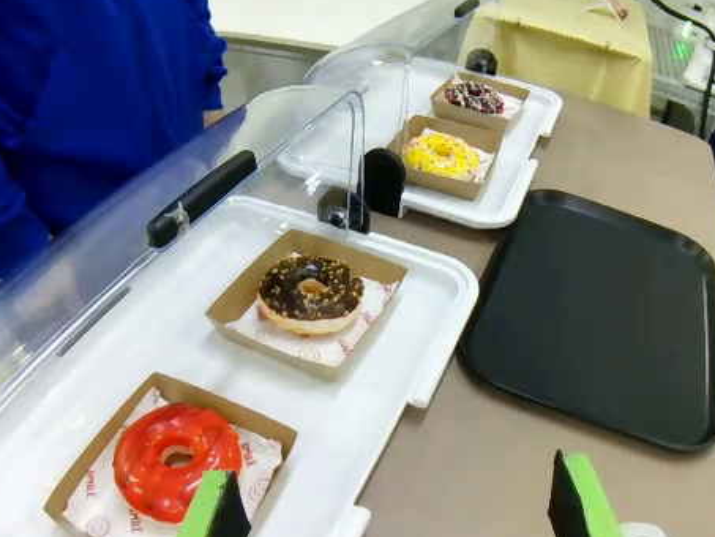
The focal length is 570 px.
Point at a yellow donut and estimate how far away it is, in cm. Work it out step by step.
Location: (445, 155)
Opposite edges: (406, 145), (479, 164)
Apparent size = √((479 − 406)² + (164 − 145)²) = 75 px
Physical size ≈ 9.5 cm
Distance from the camera = focal length × physical size ÷ apparent size = 570 × 9.5 ÷ 75 = 72.2 cm
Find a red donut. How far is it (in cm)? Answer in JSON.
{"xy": [155, 487], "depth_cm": 35.3}
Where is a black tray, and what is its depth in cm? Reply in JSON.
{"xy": [594, 324], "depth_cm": 53.0}
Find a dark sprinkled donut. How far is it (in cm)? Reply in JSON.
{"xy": [477, 97], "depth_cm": 82.1}
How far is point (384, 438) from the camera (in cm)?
41.5
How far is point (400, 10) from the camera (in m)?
1.295
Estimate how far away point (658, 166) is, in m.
0.771
